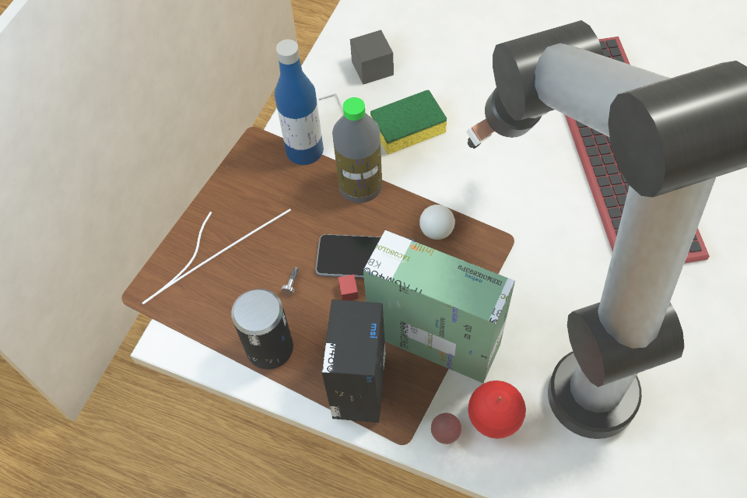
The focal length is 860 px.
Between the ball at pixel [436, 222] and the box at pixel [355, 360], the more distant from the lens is the ball.
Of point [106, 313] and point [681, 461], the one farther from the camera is point [106, 313].
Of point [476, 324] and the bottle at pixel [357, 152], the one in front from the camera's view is point [476, 324].
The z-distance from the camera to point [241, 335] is 110 cm.
